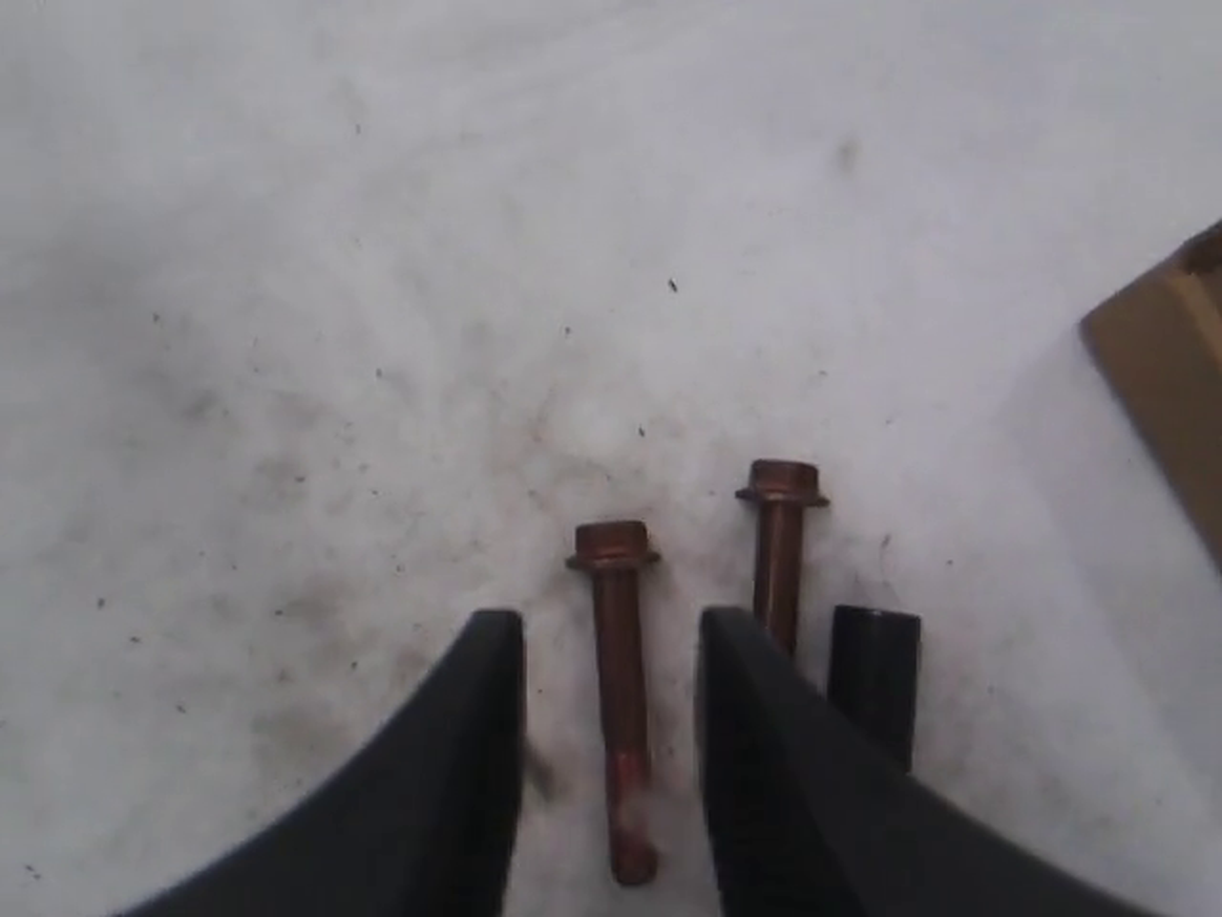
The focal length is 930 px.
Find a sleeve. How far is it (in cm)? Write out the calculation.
Pixel: (877, 669)
Edges: (827, 685), (914, 690)
Span in pixels = sqrt((914 - 827)**2 + (690 - 685)**2) = 87 px
Actual span ~ 1.7 cm
Depth = focal length * actual span / span in pixels = 930 * 1.7 / 87 = 18.2 cm
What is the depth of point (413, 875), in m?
0.064
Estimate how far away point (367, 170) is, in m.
0.223
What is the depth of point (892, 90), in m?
0.229
